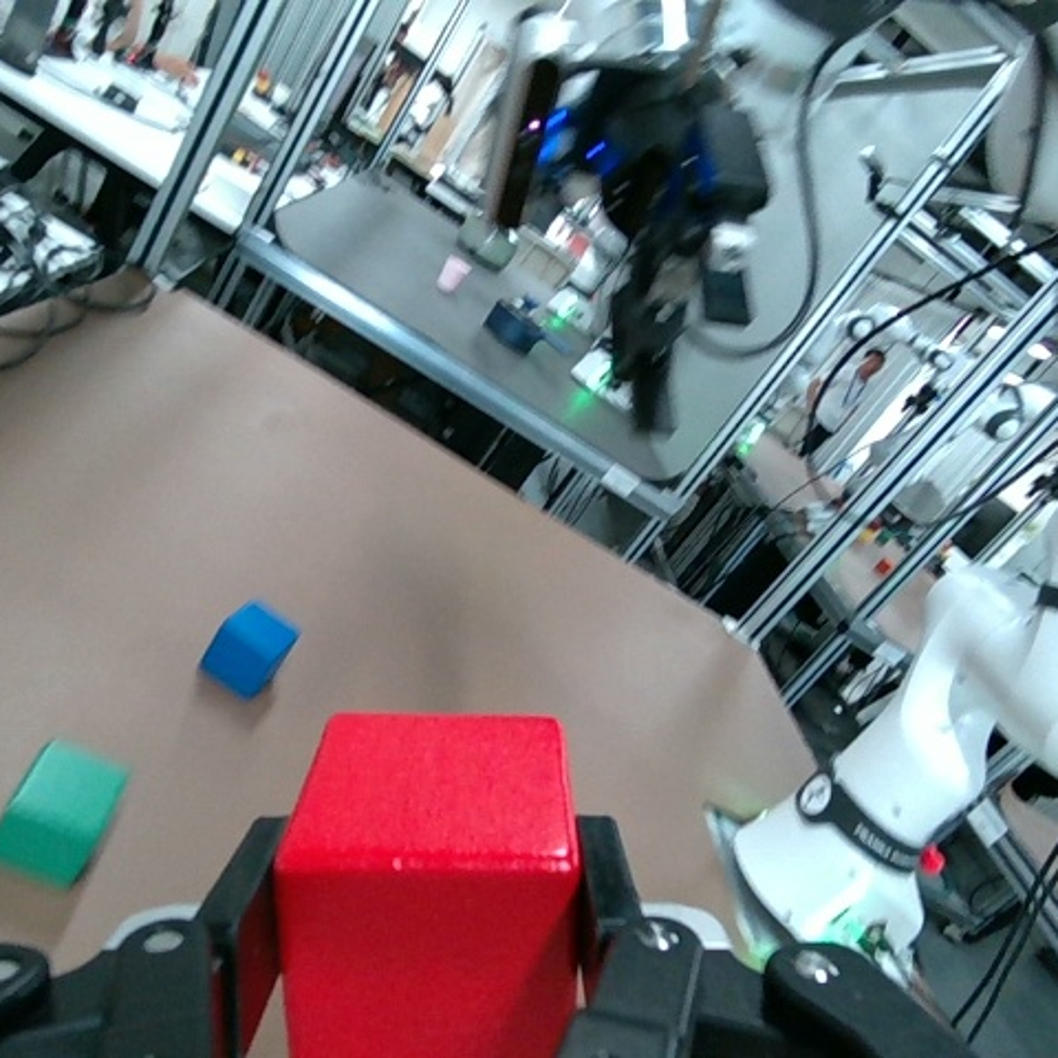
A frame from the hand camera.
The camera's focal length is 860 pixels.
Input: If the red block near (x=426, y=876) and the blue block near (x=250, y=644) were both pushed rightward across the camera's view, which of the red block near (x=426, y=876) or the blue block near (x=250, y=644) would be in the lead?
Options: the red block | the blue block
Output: the red block
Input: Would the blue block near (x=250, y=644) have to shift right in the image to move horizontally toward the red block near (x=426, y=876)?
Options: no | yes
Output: yes
